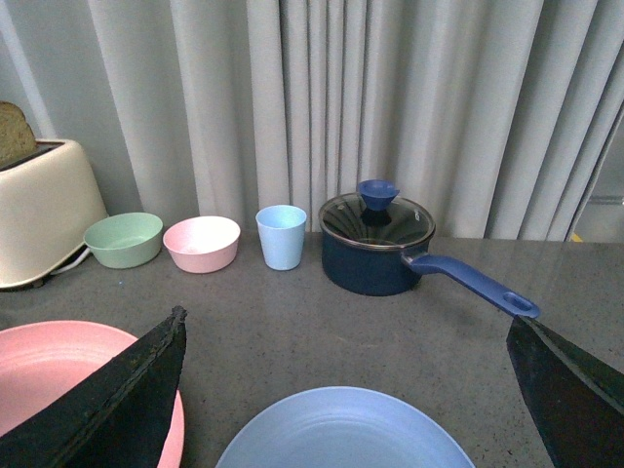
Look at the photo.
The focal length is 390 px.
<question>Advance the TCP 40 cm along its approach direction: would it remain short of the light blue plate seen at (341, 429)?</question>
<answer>no</answer>
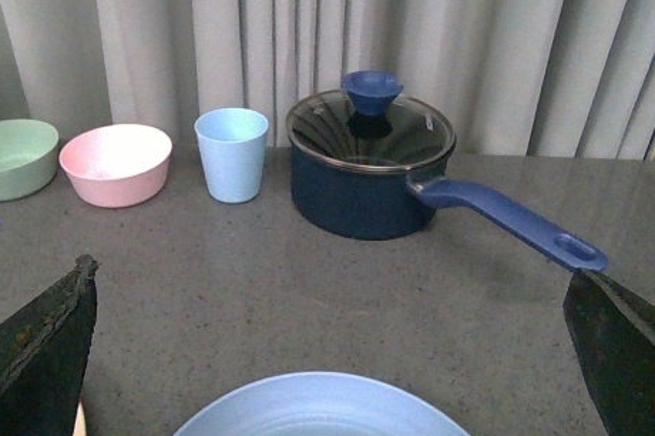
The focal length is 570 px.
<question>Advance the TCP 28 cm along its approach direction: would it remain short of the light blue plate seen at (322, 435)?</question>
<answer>no</answer>
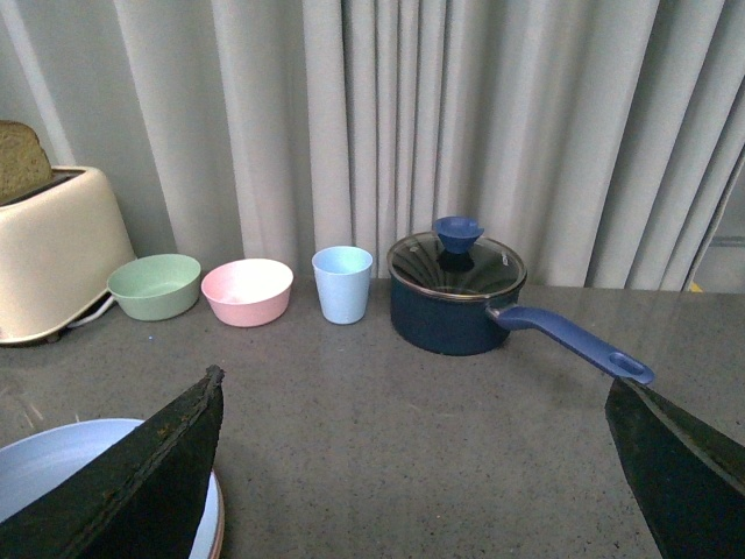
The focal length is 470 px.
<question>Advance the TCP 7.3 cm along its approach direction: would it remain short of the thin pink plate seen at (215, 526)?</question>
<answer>yes</answer>
